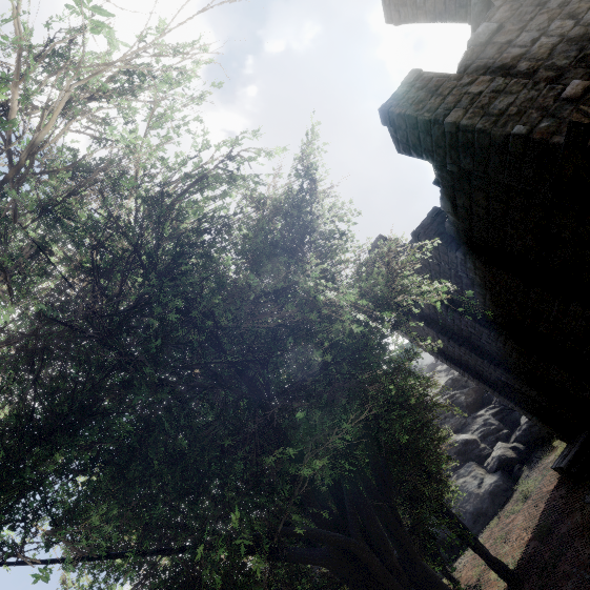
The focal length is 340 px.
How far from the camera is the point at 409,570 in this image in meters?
5.63

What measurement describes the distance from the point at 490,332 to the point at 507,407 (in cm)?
2274

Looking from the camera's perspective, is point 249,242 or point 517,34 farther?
point 517,34

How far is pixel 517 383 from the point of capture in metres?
17.0

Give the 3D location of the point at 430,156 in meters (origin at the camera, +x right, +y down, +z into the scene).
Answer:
(3.26, -3.31, 8.38)

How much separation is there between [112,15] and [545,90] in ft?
25.7

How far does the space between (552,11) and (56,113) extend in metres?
10.4

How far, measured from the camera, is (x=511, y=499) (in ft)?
73.6

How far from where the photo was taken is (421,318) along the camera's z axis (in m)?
20.2

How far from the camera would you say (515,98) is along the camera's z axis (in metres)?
6.76

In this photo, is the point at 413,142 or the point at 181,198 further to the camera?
the point at 413,142

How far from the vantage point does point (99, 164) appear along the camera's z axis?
4321 millimetres

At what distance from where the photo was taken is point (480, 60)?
316 inches

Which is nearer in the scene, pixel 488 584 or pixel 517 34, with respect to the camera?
pixel 517 34

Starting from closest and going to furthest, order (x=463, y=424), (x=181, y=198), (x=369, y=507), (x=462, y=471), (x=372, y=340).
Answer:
(x=181, y=198), (x=372, y=340), (x=369, y=507), (x=462, y=471), (x=463, y=424)

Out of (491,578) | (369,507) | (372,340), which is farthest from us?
(491,578)

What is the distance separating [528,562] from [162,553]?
54.5 ft

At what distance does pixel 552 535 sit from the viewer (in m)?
13.2

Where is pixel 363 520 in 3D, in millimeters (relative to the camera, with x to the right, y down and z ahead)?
(1086, 3603, 5210)

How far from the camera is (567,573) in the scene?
34.1ft

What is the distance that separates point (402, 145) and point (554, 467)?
61.2ft

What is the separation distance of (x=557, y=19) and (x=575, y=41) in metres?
0.89

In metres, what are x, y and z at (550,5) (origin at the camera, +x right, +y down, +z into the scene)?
(5.59, -6.30, 7.85)
